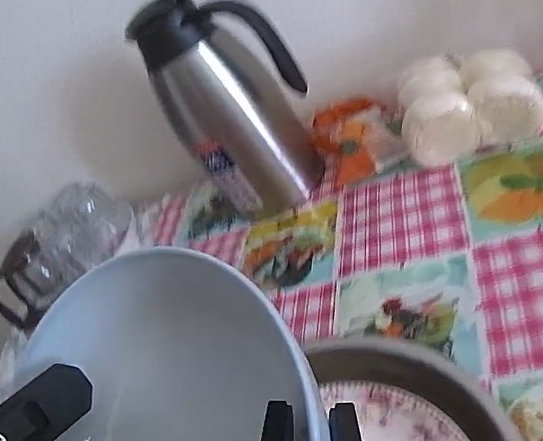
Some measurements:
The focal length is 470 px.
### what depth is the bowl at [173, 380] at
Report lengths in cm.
13.9 cm.

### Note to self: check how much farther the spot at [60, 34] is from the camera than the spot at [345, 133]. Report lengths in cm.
10.3 cm.

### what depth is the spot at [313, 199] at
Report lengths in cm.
53.5 cm.

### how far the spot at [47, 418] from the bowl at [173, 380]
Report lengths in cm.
4.3 cm.

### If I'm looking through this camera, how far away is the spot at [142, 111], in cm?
68.7 cm.

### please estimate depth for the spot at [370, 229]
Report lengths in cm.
44.7 cm.

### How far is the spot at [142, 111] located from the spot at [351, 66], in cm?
31.3 cm.

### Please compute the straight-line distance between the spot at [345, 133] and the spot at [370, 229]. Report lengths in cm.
12.4 cm.

